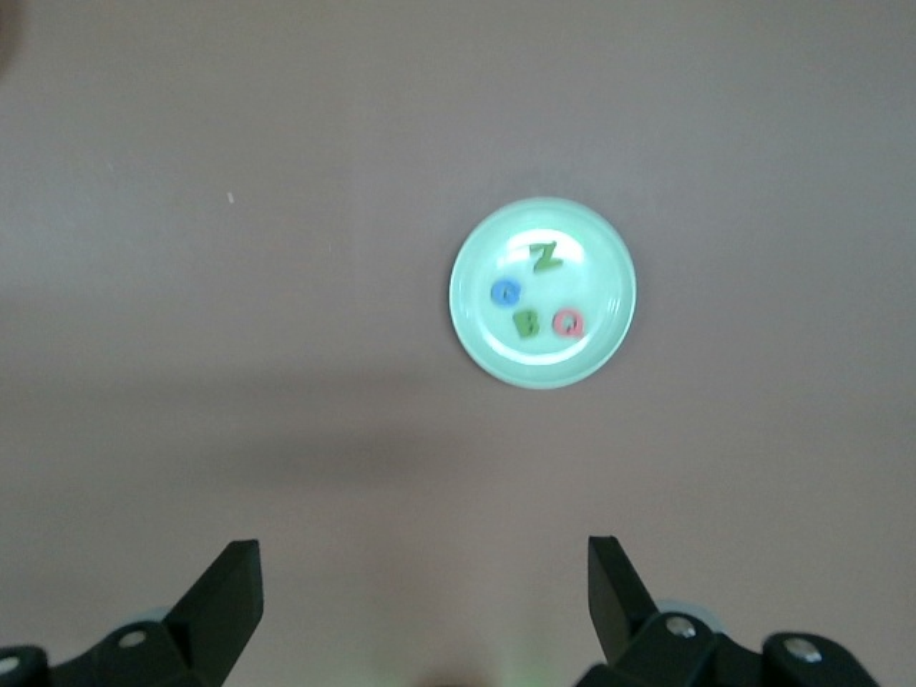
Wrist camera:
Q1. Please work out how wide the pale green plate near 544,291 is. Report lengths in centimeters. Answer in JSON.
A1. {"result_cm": 20.0}

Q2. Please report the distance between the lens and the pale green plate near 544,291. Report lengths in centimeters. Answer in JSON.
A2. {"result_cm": 60.5}

